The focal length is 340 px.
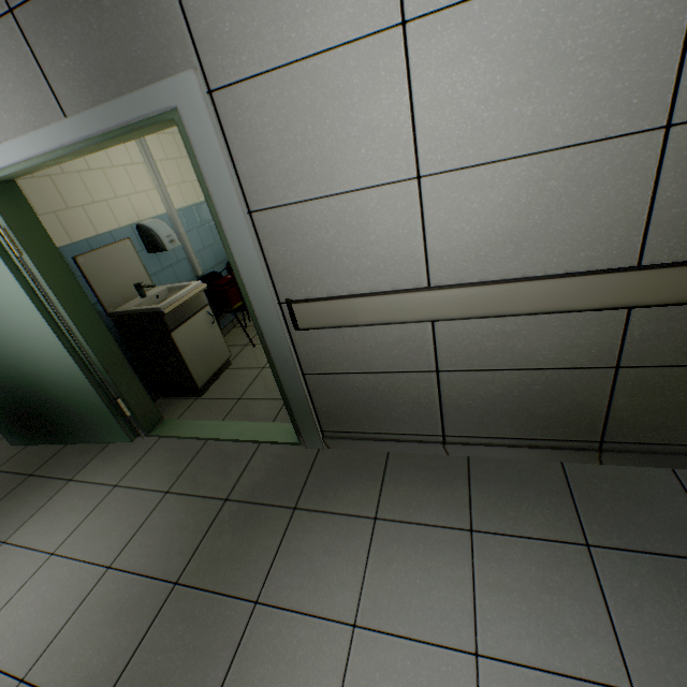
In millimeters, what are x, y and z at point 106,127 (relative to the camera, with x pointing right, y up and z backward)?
(-1110, 1014, -1610)

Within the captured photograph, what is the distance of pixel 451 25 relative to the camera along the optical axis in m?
1.15

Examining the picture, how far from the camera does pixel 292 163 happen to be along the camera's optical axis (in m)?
1.51

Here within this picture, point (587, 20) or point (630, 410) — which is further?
point (630, 410)

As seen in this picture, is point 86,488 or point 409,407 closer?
point 409,407

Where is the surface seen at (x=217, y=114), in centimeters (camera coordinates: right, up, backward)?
(-54, 99, -148)

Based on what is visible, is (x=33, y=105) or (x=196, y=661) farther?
(x=33, y=105)

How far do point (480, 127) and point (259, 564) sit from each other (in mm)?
2266

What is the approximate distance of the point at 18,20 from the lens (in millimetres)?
1495

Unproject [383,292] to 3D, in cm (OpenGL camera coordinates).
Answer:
(20, 25, -167)

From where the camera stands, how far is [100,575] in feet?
6.47

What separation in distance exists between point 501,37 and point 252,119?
0.97m

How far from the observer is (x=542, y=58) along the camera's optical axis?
113 cm

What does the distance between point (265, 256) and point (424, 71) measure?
3.38ft

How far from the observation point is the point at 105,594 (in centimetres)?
187

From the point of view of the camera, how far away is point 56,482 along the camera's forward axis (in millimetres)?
2758

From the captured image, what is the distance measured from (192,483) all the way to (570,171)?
2761mm

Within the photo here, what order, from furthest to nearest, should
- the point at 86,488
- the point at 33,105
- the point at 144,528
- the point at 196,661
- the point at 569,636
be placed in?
1. the point at 86,488
2. the point at 144,528
3. the point at 33,105
4. the point at 196,661
5. the point at 569,636

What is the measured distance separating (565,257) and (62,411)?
3710mm

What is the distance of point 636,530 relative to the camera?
1.59 metres

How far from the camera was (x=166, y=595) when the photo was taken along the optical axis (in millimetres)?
1795

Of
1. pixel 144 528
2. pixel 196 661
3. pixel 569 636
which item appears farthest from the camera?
pixel 144 528

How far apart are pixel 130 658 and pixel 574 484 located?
2.34 m
